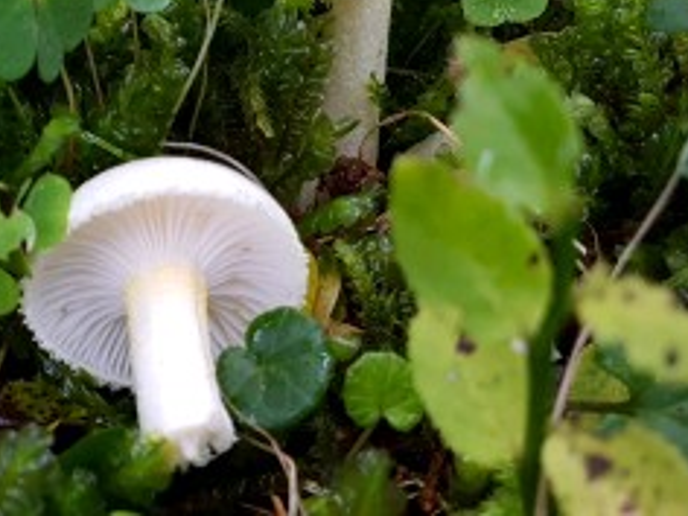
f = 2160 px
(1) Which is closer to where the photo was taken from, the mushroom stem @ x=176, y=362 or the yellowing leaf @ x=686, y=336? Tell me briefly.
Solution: That's the yellowing leaf.
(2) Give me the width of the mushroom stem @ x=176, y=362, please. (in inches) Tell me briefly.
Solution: Close to 0.5 inches.
